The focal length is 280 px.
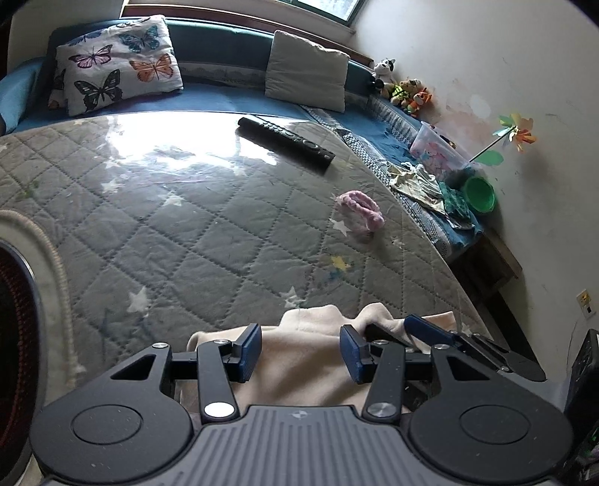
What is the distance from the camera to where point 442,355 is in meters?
0.087

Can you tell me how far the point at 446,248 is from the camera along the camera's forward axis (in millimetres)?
1149

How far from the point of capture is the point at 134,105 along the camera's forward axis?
938mm

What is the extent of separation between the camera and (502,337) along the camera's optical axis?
144.5cm

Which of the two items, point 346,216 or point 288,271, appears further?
point 346,216

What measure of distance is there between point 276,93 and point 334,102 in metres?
0.424

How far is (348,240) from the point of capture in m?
0.330

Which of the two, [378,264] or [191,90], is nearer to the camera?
[378,264]

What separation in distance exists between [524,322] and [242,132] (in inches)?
74.86

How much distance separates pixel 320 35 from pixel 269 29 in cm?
71.9

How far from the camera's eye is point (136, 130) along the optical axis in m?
0.314

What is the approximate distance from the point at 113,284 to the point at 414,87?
2.277 m

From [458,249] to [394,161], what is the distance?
2.002 feet

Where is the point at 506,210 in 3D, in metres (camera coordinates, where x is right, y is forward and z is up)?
(1.304, 1.394, 0.339)

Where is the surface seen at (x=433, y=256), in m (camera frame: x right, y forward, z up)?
(0.200, 0.388, 0.011)

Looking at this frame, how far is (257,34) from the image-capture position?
4.190 feet

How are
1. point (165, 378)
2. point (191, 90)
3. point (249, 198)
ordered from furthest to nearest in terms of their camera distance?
point (191, 90), point (249, 198), point (165, 378)

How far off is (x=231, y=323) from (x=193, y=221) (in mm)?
113

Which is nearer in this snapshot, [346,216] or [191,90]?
[346,216]

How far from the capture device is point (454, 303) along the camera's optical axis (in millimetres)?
339

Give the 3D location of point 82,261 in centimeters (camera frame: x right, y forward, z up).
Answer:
(-18.6, 18.4, 0.2)

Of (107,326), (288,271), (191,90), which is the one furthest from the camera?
(191,90)

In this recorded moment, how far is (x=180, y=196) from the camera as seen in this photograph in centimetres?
27.2
